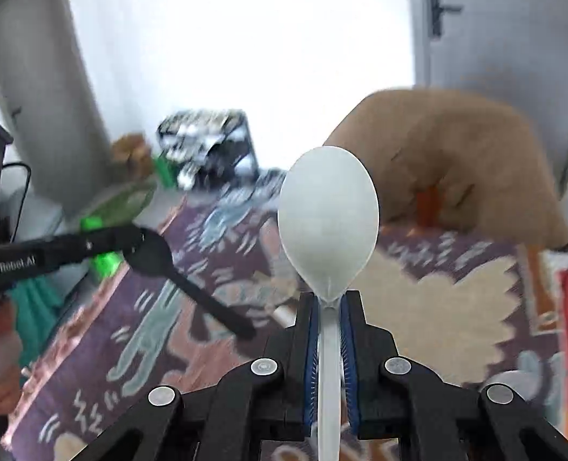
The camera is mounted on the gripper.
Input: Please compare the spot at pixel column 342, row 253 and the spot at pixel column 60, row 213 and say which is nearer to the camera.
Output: spot at pixel column 342, row 253
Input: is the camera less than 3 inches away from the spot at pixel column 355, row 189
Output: nope
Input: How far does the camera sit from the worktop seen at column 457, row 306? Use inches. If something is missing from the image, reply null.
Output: 14.6
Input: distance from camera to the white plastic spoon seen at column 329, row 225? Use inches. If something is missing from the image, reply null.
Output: 4.5
